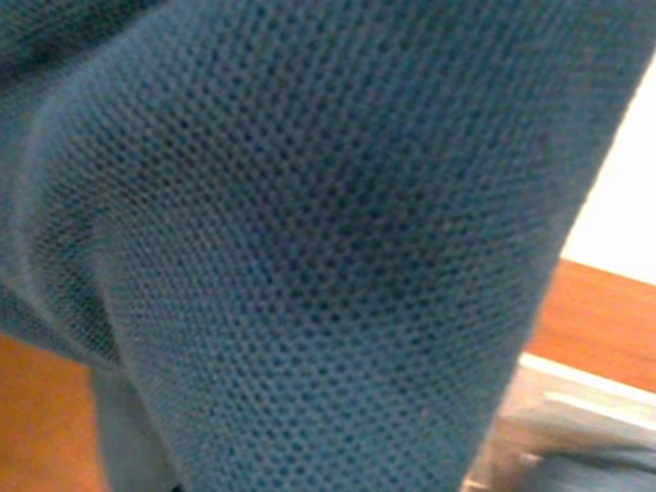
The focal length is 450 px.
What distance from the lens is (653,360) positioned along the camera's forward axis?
0.532 metres

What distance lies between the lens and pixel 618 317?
1.811ft

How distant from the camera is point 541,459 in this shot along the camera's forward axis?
405 millimetres

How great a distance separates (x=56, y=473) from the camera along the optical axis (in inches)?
14.49

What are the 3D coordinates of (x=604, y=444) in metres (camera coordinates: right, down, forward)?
(0.257, 0.185, 0.415)

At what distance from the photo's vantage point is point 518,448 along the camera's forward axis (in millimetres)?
440

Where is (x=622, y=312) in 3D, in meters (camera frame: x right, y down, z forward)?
(0.366, 0.082, 0.557)

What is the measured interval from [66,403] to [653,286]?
69.8 cm

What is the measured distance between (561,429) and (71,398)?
465 millimetres

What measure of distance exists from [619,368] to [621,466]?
0.539 ft

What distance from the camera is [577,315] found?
54.2 centimetres

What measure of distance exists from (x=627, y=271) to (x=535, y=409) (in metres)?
0.279

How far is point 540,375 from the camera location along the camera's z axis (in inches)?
14.41

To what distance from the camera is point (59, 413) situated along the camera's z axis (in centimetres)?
39.0

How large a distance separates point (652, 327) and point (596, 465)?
0.254 m

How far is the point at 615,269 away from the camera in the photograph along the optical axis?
0.584 metres

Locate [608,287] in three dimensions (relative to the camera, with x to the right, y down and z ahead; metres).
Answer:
(0.358, 0.053, 0.571)
